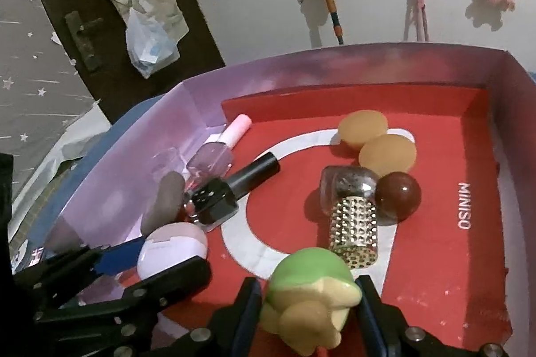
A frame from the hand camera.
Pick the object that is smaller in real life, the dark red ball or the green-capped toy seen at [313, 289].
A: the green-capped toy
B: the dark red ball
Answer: B
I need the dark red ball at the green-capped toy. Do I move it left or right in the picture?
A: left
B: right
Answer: A
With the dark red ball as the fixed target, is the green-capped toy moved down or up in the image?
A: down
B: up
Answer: B
